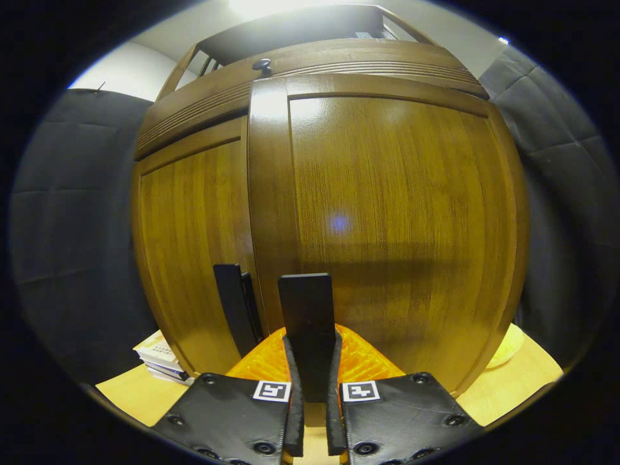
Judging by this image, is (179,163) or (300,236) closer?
(300,236)

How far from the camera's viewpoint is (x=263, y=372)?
7.4 cm

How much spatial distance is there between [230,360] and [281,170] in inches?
12.61

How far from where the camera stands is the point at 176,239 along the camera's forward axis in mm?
239

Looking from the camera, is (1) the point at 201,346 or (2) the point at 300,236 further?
(1) the point at 201,346

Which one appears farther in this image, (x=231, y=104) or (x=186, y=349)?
(x=186, y=349)

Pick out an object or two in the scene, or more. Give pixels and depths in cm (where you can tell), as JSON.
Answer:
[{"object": "books", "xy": [162, 358], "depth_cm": 29.3}, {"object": "table", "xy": [511, 383]}]

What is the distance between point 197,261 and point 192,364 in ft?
0.927

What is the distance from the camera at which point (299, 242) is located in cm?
15.4

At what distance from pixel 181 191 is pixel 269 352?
239mm

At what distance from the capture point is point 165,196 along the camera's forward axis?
0.773 ft

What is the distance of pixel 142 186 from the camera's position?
0.247m

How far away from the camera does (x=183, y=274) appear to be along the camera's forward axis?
9.61 inches

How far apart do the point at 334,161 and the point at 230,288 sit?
0.163 metres

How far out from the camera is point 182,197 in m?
0.228

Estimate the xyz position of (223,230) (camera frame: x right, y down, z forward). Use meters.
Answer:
(-0.096, -0.003, 0.217)

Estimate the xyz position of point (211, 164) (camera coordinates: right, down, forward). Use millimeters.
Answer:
(-115, -91, 211)

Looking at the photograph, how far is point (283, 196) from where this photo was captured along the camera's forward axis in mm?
151
